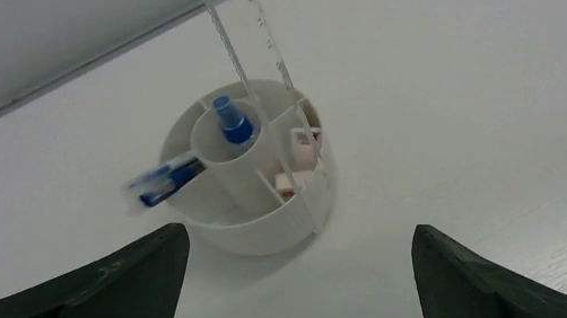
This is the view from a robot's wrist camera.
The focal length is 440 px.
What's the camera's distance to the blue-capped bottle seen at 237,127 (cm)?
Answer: 32.6
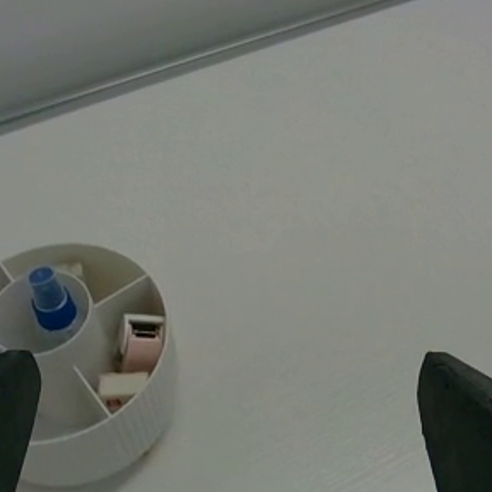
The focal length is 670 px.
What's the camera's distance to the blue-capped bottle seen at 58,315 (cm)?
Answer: 37.7
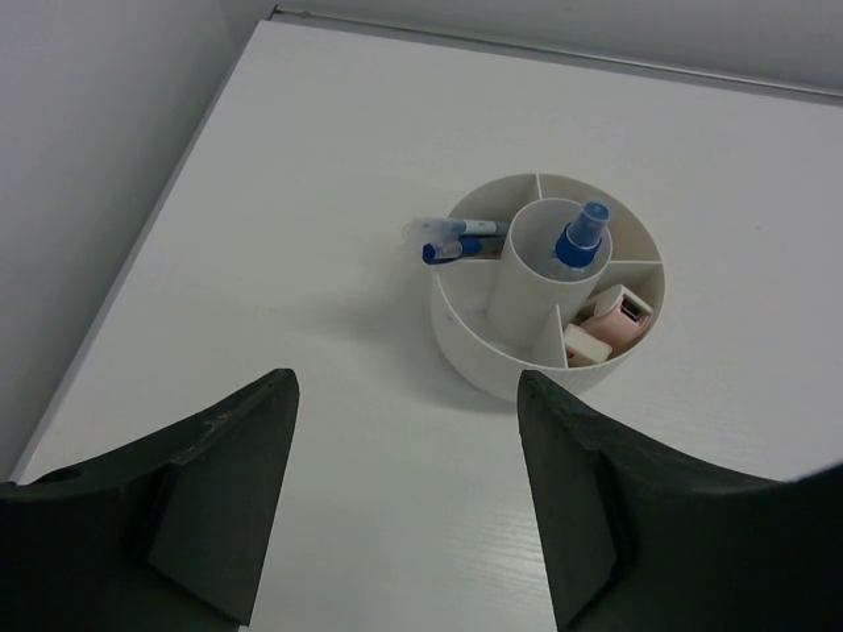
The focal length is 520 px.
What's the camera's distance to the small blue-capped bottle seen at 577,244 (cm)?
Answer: 28.3
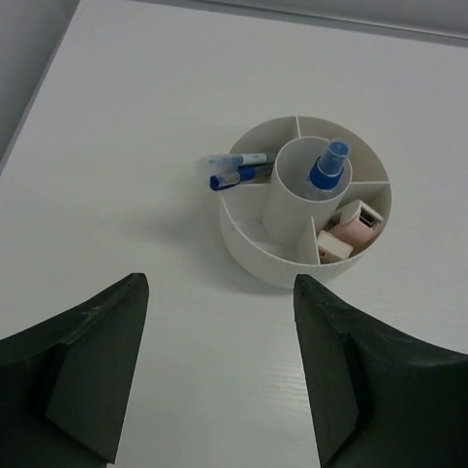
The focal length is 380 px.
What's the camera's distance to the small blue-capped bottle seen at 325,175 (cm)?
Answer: 27.9
